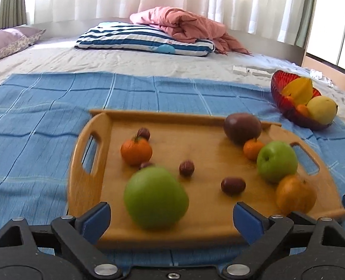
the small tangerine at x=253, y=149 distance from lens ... 0.327 m
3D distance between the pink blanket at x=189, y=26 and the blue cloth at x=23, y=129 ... 0.962 m
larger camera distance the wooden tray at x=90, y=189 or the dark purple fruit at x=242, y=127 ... the dark purple fruit
